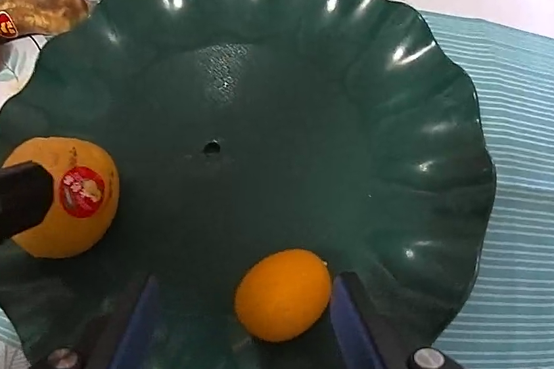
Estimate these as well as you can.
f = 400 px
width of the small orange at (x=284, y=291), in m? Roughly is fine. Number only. 0.04
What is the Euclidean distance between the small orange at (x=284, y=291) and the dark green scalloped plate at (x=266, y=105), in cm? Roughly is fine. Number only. 9
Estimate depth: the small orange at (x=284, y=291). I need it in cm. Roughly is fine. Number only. 13
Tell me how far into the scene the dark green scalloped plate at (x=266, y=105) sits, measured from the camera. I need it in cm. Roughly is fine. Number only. 19
